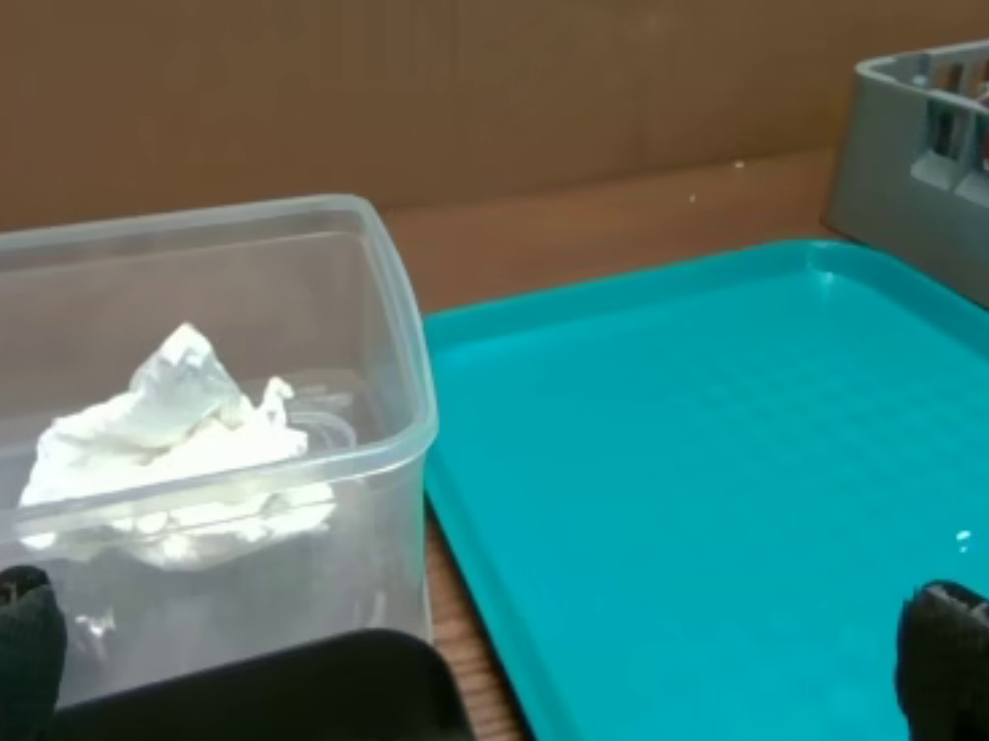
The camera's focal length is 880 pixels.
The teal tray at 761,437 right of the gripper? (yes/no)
yes
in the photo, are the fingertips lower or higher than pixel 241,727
higher
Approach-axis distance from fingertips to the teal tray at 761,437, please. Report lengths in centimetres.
24.8 centimetres
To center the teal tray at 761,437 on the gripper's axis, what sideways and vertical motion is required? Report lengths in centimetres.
right by 12.0 centimetres / down by 14.7 centimetres
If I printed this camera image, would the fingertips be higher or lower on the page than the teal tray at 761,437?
lower
